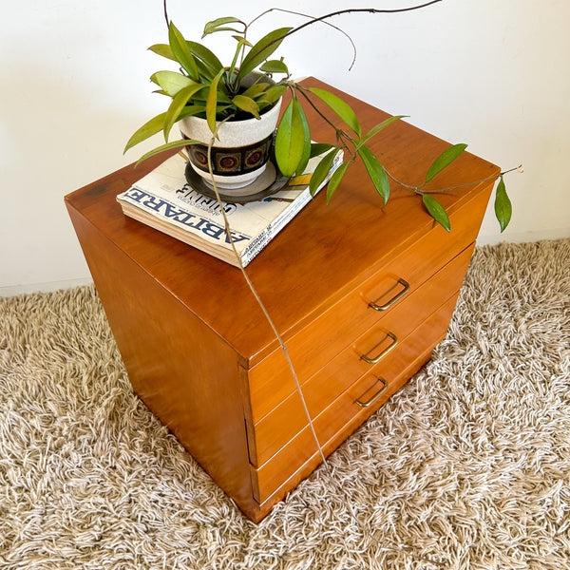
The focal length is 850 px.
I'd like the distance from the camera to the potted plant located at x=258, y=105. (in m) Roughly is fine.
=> About 1.2 metres.
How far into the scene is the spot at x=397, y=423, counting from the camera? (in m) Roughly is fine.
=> 1.7 metres, roughly.
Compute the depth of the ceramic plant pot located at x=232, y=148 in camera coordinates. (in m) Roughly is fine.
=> The camera is 1.3 metres from the ceramic plant pot located at x=232, y=148.
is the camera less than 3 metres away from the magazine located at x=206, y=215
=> yes
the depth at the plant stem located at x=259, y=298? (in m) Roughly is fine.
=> I'd say 1.2 metres.
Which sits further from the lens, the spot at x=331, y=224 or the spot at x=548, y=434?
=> Looks like the spot at x=548, y=434.
